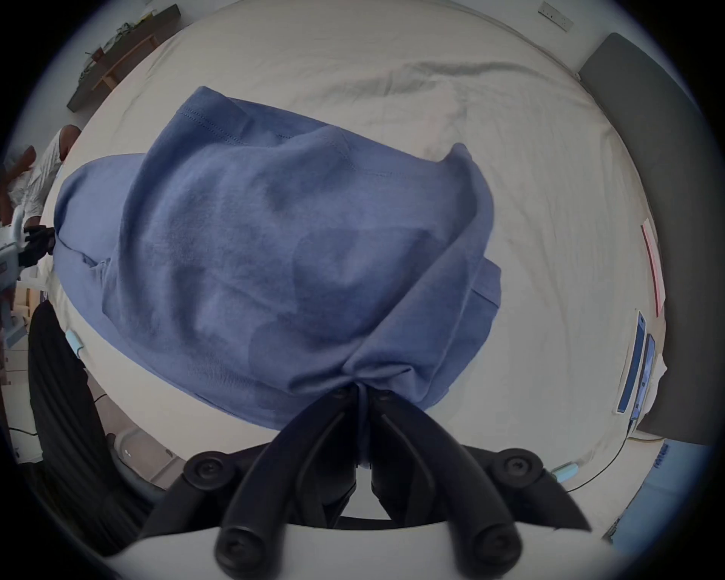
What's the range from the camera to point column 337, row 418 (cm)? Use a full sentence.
The depth of point column 337, row 418 is 7.4 cm.
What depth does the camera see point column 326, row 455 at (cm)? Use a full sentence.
Seen from the camera, point column 326, row 455 lies at a depth of 6.2 cm.
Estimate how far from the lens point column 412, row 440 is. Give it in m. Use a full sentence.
In this image, the depth of point column 412, row 440 is roughly 0.060 m.
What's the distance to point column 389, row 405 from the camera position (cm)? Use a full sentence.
The depth of point column 389, row 405 is 8.2 cm.
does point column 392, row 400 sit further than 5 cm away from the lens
yes
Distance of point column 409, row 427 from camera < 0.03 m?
no
